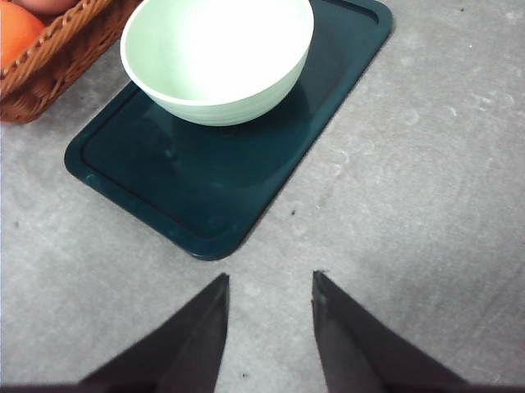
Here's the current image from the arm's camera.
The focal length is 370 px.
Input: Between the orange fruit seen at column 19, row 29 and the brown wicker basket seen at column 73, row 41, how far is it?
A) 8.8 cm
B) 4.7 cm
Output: B
